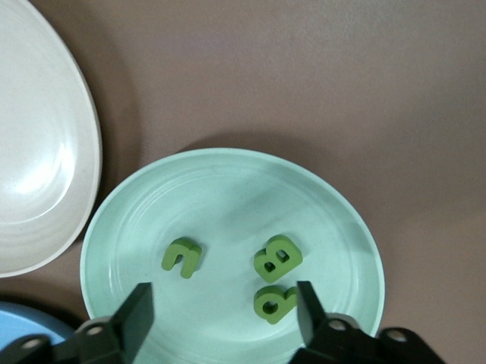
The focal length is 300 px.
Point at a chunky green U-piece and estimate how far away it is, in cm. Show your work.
Position in the image: (184, 248)
Edge pixels: (166, 250), (197, 263)
Apparent size = √((197 - 166)² + (263 - 250)²) = 34 px
Real size ≈ 2.4 cm
Depth = focal length × real size / apparent size = 300 × 2.4 / 34 = 21.2 cm
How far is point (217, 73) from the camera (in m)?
0.180
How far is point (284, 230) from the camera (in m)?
0.200
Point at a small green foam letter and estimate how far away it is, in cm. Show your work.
Position in the image: (272, 302)
Edge pixels: (275, 286), (275, 323)
Apparent size = 323 - 286 = 37 px
Real size ≈ 2.7 cm
Depth = focal length × real size / apparent size = 300 × 2.7 / 37 = 21.9 cm
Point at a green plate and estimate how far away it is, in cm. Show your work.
Position in the image: (225, 199)
Edge pixels: (81, 256), (379, 256)
Apparent size = 379 - 81 = 298 px
Real size ≈ 19.1 cm
Depth = focal length × real size / apparent size = 300 × 19.1 / 298 = 19.2 cm
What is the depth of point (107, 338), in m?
0.103
